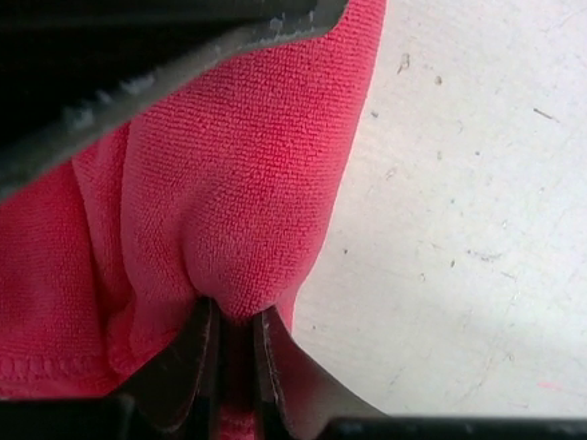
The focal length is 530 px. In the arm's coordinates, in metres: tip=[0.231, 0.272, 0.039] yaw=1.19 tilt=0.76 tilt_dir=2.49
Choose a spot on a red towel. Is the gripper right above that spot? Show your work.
Red towel: at (51, 294)
Spot straight below the gripper: (216, 289)
Offset right in the picture ≈ -0.052 m
Offset up in the picture ≈ 0.003 m
Picture right, in the arm's axes = (cos(yaw), sin(yaw)) = (cos(1.19), sin(1.19)) = (0.372, 0.928)
Picture up, in the arm's axes = (-sin(yaw), cos(yaw)) = (-0.928, 0.372)
Move = offset right * picture right + offset up * picture up = -0.052 * (0.372, 0.928) + 0.003 * (-0.928, 0.372) = (-0.022, -0.047) m
Goal = tip + move = (0.231, 0.272) + (-0.022, -0.047) = (0.209, 0.225) m
Length of the move = sqrt((-0.022)^2 + (-0.047)^2) = 0.052 m
Lined up (within 0.02 m)? 0.052 >= 0.02, so no
